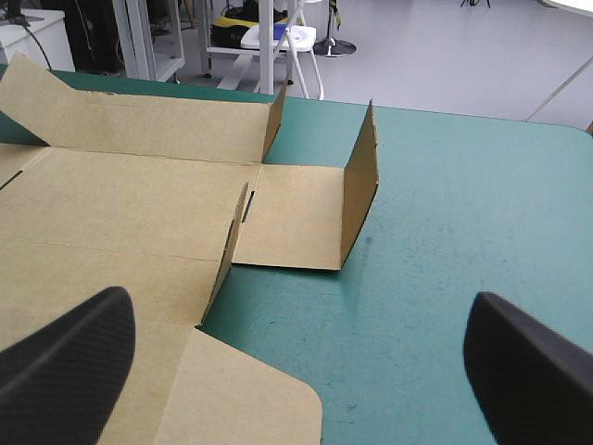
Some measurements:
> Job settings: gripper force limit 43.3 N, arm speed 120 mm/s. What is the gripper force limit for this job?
43.3 N
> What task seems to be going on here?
It looks like a flat piece of cardboard is being folded into a box.
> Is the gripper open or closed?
The gripper is open, with its two dark fingers wide apart.
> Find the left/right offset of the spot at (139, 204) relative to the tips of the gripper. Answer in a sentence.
The off-center distance of the spot at (139, 204) from the gripper centerline is 7 inches left.
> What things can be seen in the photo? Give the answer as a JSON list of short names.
["partly folded brown cardboard", "green table surface", "two dark gripper fingers", "white folding stool or step", "metal frame posts", "grey floor", "black and yellow item in the background"]
